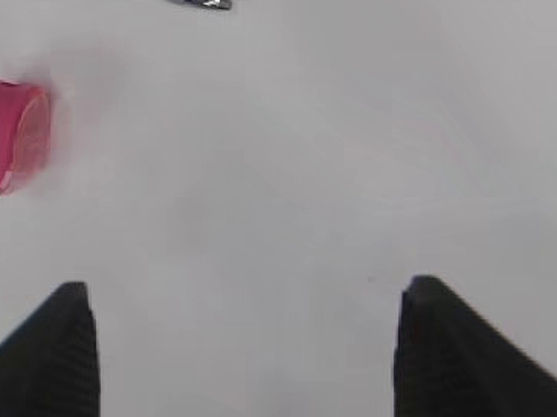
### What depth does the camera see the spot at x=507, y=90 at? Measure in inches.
Looks like 10.7 in.

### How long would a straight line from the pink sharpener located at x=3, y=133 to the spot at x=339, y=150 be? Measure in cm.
About 12.0 cm apart.

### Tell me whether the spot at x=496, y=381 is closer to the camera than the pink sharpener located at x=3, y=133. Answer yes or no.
Yes.

